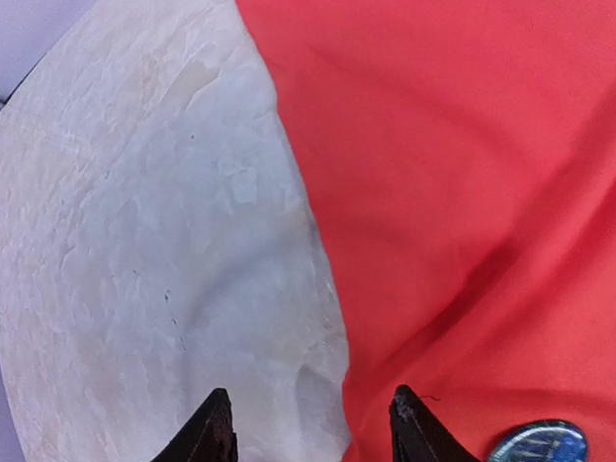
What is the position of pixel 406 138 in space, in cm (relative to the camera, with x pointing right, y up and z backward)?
(3.9, 3.7, -13.1)

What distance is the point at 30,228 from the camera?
236mm

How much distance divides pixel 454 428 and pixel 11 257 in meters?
0.370

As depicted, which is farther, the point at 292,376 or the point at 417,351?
the point at 292,376

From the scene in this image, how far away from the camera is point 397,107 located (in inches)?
5.29

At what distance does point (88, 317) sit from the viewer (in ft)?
0.630

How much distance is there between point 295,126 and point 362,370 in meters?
0.108

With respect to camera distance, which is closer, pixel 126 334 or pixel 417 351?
pixel 417 351

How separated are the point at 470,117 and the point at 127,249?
187mm

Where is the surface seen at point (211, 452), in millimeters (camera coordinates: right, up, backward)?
(-24, -54, -72)

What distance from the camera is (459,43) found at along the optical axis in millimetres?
129

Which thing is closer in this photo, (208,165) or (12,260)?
(208,165)

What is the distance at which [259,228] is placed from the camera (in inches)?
6.04

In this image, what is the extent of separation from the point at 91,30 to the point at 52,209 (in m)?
0.173

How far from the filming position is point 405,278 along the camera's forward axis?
125mm

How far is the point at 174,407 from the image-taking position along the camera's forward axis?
16.0cm

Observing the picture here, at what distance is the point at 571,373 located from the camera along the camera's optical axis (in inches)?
3.85
